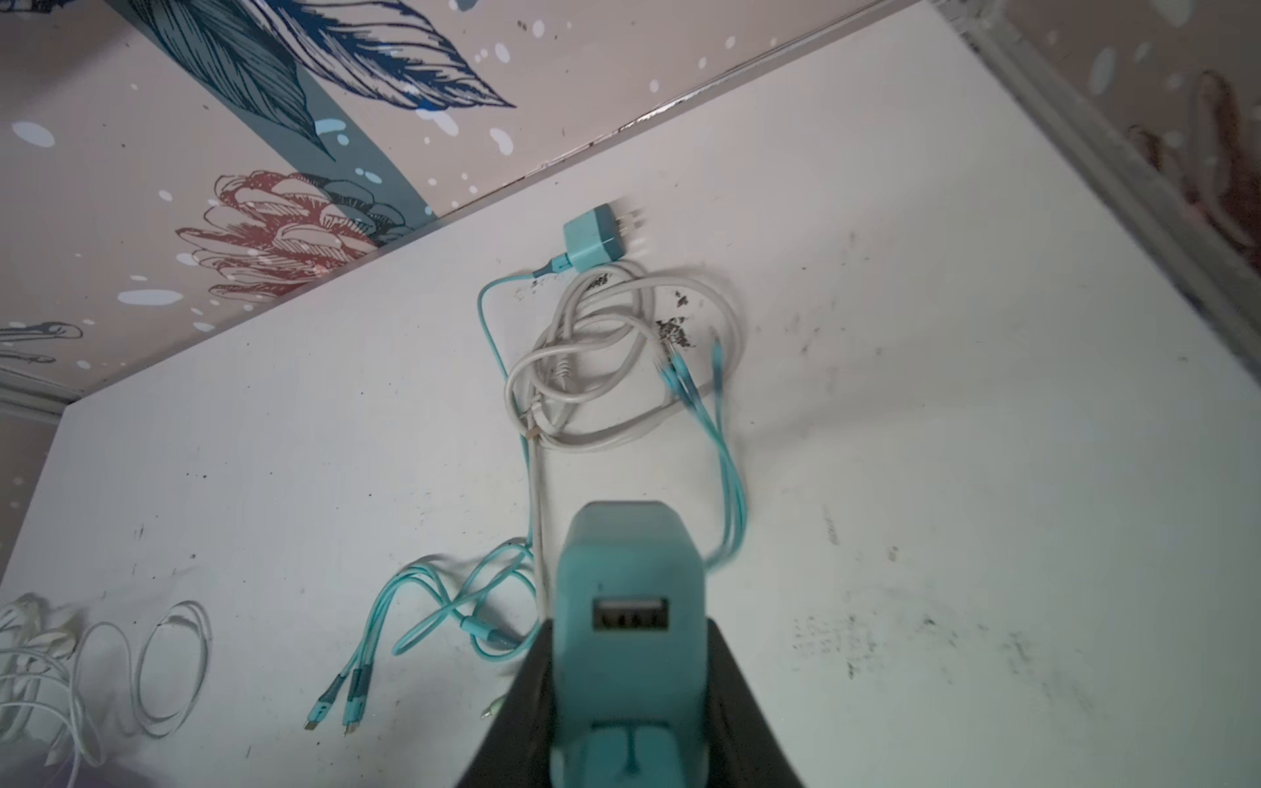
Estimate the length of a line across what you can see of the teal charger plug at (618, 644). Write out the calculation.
True size ≈ 2.6 cm
Opposite edges: (553, 644), (708, 645)
Apparent size = √((708 - 553)² + (645 - 644)²) = 155 px
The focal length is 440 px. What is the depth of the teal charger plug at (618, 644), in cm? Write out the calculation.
Distance = focal length · true size / apparent size = 440 · 2.6 / 155 = 7.4 cm
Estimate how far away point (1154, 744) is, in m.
0.195
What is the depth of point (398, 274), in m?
0.474
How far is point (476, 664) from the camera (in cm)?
30.3
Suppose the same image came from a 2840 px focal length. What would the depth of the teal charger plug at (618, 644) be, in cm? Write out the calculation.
Distance = focal length · true size / apparent size = 2840 · 2.6 / 155 = 47.6 cm
